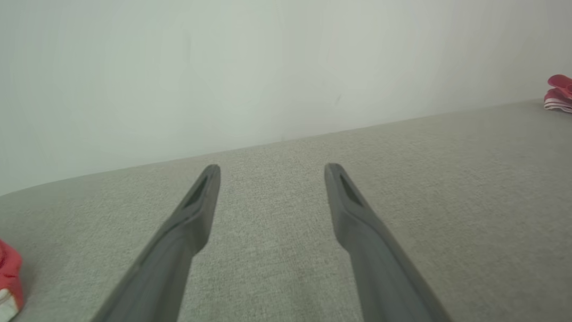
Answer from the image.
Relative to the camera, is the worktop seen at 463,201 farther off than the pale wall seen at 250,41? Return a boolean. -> false
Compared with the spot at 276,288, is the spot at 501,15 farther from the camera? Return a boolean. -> true
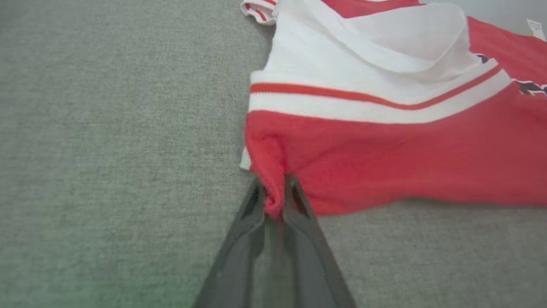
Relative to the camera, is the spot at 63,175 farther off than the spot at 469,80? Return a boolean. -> false
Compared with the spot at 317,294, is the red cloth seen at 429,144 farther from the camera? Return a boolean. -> true
